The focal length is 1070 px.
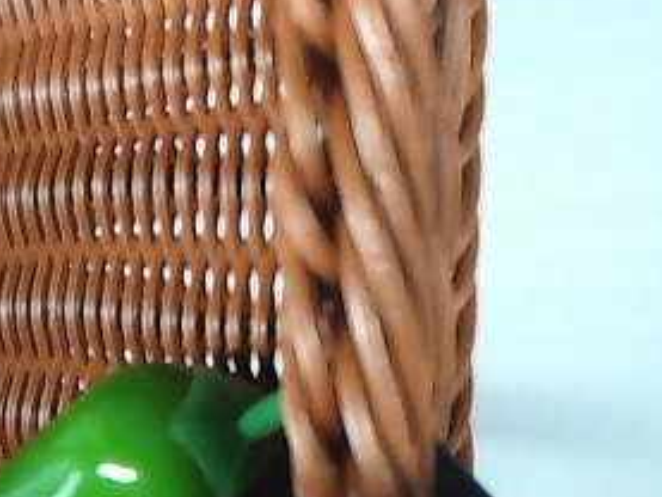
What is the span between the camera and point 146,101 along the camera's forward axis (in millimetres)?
210

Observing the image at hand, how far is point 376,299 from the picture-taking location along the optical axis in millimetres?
100

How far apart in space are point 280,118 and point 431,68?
1.9 centimetres

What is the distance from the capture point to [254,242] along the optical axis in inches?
7.49

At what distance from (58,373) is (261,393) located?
0.061 meters

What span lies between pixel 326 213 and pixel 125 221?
0.115 m

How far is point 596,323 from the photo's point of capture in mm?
308

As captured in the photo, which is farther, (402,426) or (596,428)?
(596,428)

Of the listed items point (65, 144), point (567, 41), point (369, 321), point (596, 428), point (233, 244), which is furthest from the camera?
point (567, 41)

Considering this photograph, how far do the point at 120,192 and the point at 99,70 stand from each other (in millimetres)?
26

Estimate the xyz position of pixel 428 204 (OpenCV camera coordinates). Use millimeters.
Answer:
(9, -4, 103)

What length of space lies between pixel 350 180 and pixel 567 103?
0.250 meters

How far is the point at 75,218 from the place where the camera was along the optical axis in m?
0.221

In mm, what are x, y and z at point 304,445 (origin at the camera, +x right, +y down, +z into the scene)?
(-2, 19, 102)

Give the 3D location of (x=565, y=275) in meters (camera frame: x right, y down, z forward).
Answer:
(0.070, 0.008, 0.318)

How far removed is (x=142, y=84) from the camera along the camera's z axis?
21.1 centimetres

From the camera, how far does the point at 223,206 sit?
196 mm

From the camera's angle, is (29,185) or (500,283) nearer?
(29,185)

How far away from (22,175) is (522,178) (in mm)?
164

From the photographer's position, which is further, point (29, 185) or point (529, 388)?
point (529, 388)

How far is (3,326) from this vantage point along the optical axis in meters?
0.232

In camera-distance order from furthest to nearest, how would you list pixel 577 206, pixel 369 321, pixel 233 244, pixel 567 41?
1. pixel 567 41
2. pixel 577 206
3. pixel 233 244
4. pixel 369 321

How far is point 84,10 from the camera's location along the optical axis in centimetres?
22.1
